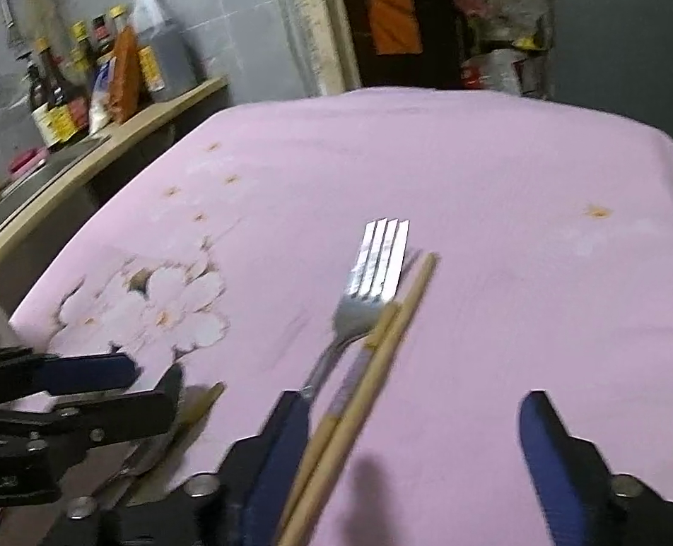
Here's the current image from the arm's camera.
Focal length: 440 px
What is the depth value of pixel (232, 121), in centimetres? Roughly 42.8 centimetres.
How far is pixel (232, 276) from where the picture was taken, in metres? Looks like 0.252 metres.
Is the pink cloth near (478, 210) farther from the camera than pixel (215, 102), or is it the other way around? It's pixel (215, 102).
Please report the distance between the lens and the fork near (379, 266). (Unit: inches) 8.7 inches from the camera.
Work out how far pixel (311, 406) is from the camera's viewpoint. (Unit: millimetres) Its depth is about 170 millimetres.
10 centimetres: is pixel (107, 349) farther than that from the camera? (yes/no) yes
